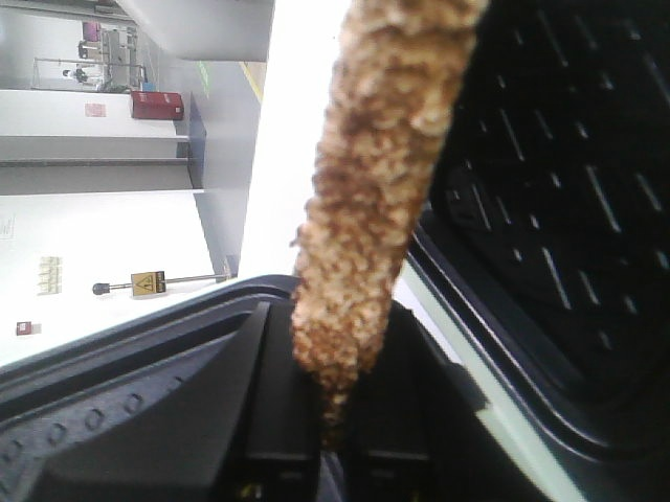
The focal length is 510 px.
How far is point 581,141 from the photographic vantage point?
121 millimetres

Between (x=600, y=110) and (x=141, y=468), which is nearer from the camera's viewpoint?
(x=141, y=468)

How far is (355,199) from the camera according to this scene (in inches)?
2.84

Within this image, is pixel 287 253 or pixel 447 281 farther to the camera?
pixel 287 253

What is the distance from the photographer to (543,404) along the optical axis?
0.135 metres

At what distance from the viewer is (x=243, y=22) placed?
3.682 feet

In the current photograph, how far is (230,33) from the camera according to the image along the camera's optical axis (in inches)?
43.61

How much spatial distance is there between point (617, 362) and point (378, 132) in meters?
0.085

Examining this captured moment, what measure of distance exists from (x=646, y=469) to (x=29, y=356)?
0.610 ft

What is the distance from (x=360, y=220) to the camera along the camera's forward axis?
74mm

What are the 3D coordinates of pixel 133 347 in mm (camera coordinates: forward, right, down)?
(178, -70, 41)

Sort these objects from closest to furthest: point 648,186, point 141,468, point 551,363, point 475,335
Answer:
point 141,468
point 648,186
point 551,363
point 475,335

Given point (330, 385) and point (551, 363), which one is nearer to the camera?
point (330, 385)

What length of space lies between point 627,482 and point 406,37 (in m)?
0.110

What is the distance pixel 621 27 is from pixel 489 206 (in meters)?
0.058

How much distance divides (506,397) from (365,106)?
111 millimetres

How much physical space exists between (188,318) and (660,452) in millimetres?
145

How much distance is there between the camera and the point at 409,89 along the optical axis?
0.064 m

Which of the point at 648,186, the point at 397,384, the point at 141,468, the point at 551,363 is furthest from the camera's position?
the point at 551,363

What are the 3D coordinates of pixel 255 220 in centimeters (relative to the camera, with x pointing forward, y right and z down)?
(58.7, -9.2, -0.9)

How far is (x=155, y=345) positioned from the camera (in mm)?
178

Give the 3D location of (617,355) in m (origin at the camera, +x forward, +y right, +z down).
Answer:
(0.114, 0.062, 0.028)

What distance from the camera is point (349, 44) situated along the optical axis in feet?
0.213
